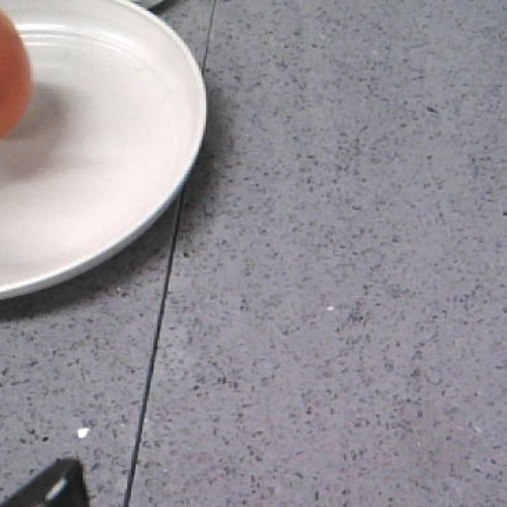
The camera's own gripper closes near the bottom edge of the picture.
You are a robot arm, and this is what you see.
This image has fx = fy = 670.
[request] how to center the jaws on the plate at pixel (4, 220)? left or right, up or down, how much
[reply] left 13.6 centimetres and up 0.3 centimetres
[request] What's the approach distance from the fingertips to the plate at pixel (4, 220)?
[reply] about 20.9 centimetres
